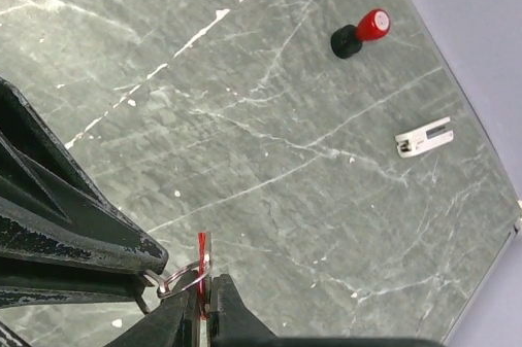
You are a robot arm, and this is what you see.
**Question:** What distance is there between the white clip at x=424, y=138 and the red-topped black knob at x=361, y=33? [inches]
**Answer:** Approx. 7.4 inches

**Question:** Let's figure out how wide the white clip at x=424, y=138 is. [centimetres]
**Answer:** Approx. 3.9 centimetres

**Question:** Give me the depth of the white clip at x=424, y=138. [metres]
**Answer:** Approx. 0.603 metres

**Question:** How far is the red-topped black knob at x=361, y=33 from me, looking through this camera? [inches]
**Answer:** Approx. 20.5 inches

